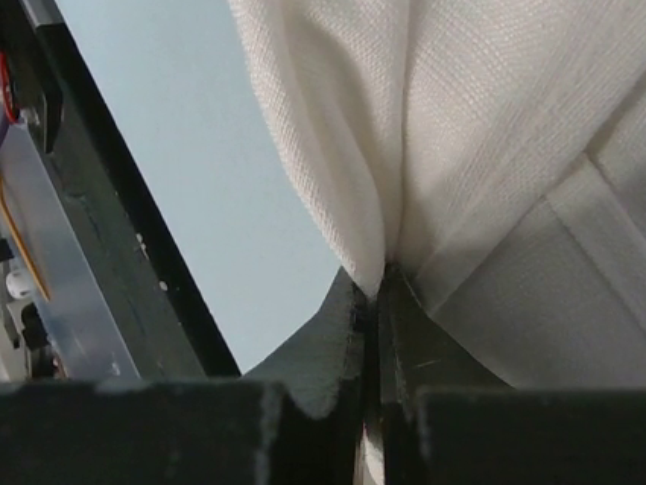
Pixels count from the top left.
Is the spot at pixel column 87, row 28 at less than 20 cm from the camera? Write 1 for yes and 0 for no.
0
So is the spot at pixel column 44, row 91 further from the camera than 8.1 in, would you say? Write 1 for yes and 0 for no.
1
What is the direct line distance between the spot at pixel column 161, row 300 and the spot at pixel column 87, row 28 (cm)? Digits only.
14.3
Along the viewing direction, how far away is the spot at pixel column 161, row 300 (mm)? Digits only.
331
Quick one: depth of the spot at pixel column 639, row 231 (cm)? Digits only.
9.2
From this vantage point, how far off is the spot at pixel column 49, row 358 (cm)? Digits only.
78.8
